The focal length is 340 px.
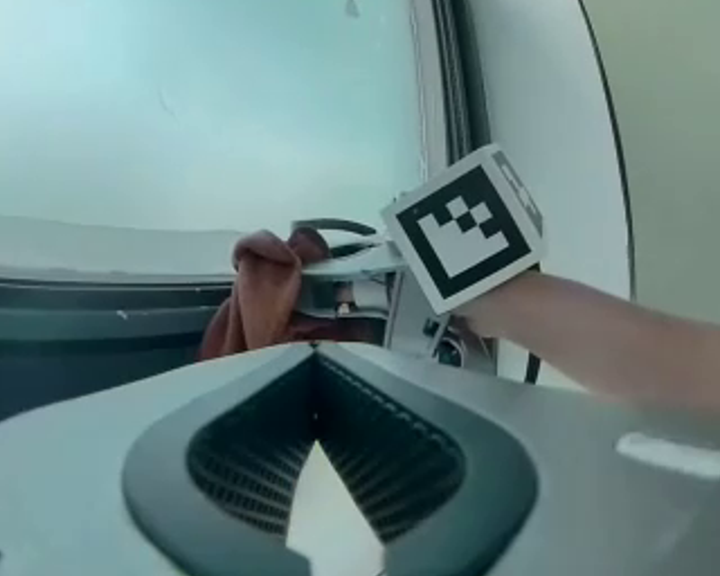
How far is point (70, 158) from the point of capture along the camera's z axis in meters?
0.19

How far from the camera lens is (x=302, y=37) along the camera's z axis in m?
0.36

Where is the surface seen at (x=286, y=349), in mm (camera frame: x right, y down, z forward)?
(-23, 20, 110)

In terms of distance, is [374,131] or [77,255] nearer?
[77,255]

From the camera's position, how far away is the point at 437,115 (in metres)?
0.65

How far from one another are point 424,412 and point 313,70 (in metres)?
0.44

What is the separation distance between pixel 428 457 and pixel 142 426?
0.06 meters

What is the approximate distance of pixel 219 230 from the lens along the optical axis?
0.31 meters

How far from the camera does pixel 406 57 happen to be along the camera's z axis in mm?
589

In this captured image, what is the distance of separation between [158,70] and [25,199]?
0.16 meters

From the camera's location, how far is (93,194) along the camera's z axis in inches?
8.24

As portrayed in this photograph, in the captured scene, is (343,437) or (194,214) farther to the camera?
(194,214)

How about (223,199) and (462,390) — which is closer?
(462,390)

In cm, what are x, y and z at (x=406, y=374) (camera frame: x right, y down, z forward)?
(1.3, 2.4, 9.9)

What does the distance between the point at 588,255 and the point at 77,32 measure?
0.82 metres

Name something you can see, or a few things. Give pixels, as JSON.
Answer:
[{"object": "cloth", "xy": [259, 295]}]

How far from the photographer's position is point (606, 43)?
52.4cm

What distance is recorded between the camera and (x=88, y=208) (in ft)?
0.69
